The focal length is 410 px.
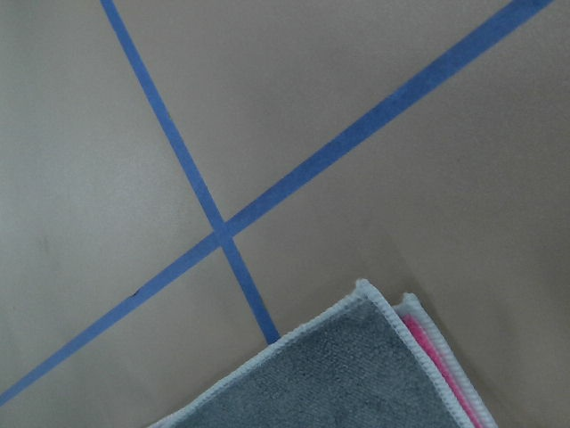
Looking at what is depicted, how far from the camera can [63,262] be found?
343 millimetres

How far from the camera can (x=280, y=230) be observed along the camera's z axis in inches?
8.90

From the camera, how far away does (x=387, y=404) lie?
197 millimetres

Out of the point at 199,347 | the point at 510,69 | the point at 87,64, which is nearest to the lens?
the point at 510,69

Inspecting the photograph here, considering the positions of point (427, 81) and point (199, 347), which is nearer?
point (427, 81)

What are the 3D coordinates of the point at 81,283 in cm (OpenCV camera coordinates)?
(-16.4, 5.7, 33.1)

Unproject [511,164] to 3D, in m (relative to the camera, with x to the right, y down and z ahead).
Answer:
(0.092, -0.019, 0.166)

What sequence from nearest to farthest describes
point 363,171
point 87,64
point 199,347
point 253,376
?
point 363,171, point 253,376, point 199,347, point 87,64

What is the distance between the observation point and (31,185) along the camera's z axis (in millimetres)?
361

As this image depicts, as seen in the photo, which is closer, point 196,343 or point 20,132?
point 196,343

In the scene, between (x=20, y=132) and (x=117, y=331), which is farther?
(x=20, y=132)

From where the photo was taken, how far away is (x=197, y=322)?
10.41 inches

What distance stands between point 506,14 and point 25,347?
451 mm

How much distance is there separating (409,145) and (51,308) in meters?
0.332

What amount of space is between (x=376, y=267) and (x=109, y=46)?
24.3 cm

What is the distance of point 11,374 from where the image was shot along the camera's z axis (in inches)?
15.96

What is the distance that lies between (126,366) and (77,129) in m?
0.185

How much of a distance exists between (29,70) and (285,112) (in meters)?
0.266

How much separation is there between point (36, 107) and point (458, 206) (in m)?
0.345

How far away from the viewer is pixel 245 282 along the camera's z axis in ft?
0.792

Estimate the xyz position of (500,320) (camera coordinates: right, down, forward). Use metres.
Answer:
(0.090, 0.045, 0.172)

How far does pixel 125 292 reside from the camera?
301mm

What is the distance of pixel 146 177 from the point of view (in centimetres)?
28.1
